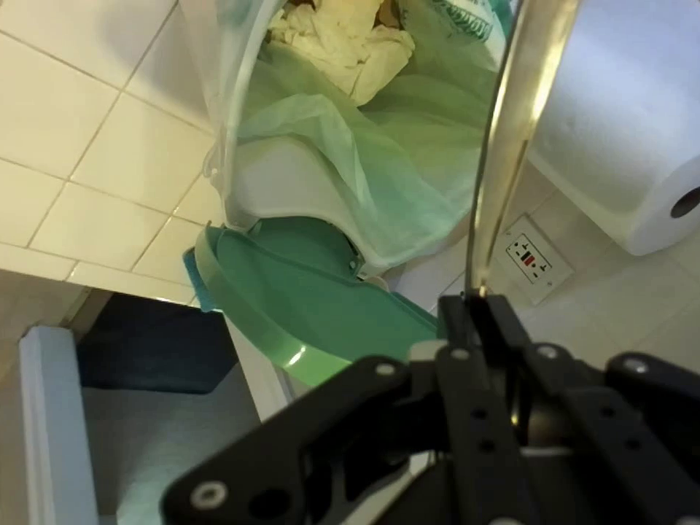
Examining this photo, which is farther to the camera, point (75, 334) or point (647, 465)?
point (75, 334)

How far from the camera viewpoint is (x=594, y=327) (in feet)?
2.25

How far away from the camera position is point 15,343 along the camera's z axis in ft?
6.98

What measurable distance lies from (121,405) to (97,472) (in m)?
0.32

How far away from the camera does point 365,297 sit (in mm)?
424

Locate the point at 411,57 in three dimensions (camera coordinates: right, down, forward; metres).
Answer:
(0.063, -0.210, 0.546)

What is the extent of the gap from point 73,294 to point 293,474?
2.25 metres

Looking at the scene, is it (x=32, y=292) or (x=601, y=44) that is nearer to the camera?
(x=601, y=44)

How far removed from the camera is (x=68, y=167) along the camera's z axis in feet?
1.79

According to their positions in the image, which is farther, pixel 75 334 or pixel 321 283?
pixel 75 334

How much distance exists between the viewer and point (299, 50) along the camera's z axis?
1.665ft

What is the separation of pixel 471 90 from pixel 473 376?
1.290ft

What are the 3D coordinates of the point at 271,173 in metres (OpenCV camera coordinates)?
(-0.057, -0.065, 0.394)

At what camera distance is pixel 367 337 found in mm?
355

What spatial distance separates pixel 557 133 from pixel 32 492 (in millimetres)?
2060

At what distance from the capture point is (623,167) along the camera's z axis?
0.54 meters

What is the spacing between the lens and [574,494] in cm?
8.4
